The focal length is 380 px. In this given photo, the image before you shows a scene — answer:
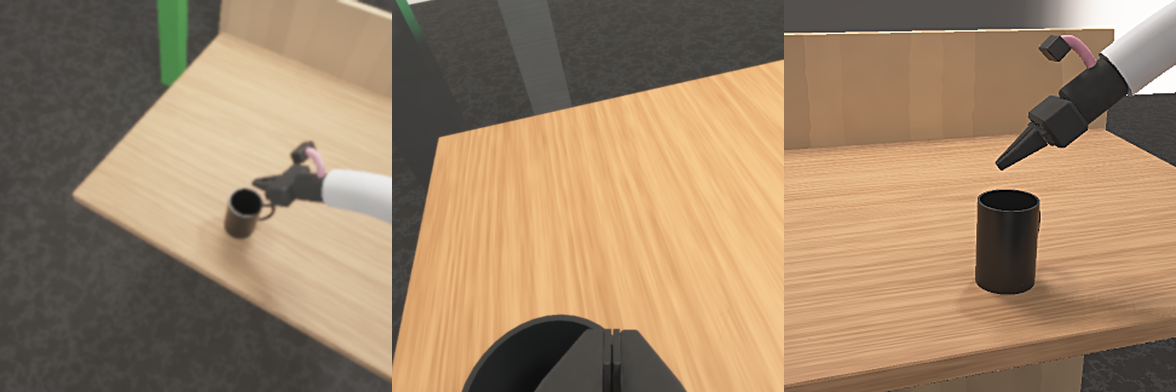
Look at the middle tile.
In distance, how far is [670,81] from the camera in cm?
220.2

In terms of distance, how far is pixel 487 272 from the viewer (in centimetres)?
34.3

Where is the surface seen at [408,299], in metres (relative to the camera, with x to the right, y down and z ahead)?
(-0.154, 0.089, 0.338)

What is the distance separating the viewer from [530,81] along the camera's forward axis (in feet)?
4.818

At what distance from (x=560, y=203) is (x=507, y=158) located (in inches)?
4.33

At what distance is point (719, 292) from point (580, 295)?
11.1 centimetres

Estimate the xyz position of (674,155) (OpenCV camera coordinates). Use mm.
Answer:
(95, -44, 408)

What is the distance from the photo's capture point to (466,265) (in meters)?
0.353

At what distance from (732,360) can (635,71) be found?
2.287 metres

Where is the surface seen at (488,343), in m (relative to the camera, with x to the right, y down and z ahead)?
(-0.076, 0.113, 0.296)

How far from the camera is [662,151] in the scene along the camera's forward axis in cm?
41.6

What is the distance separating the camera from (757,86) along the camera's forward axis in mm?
472

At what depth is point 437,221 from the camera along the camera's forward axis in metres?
0.400

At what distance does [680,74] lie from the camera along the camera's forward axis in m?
2.235

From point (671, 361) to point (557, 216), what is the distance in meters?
0.174

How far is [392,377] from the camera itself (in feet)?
0.956
